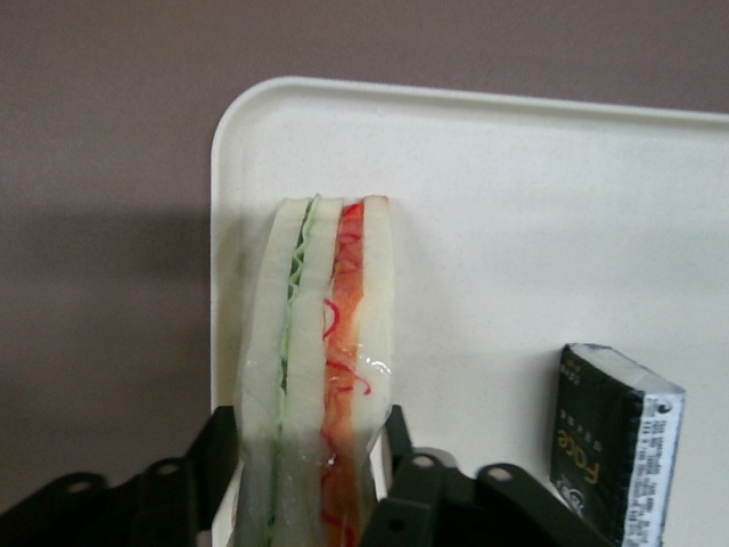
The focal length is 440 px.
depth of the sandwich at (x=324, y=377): 14 centimetres
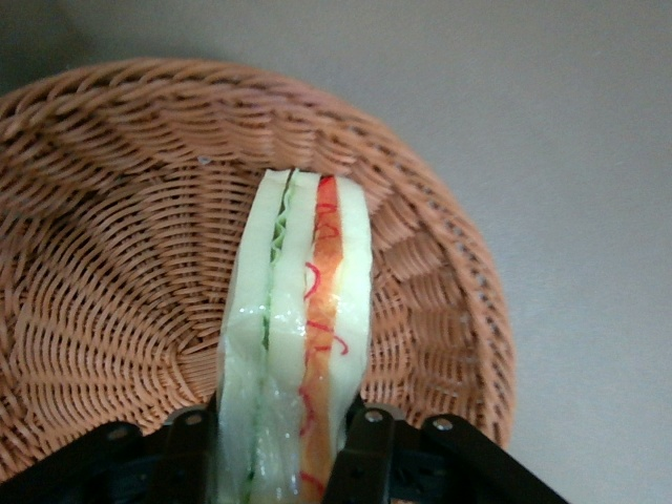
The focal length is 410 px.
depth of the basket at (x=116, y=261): 21 centimetres
